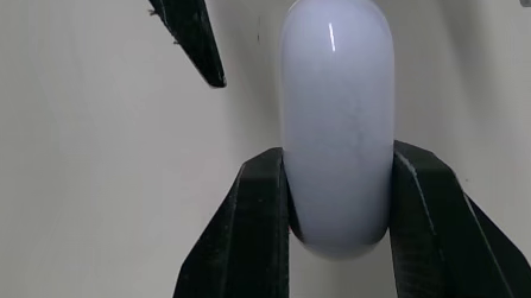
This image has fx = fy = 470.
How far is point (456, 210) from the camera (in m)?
0.068
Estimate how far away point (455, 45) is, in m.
0.185
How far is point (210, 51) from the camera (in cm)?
8.8
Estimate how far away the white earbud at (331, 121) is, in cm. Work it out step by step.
Actual size ≈ 1.9 cm
Edges: (282, 121), (393, 121)
Size in the image = 393 - 282 = 111 px
Depth = focal length × actual size / size in the image = 470 × 1.9 / 111 = 8.0 cm
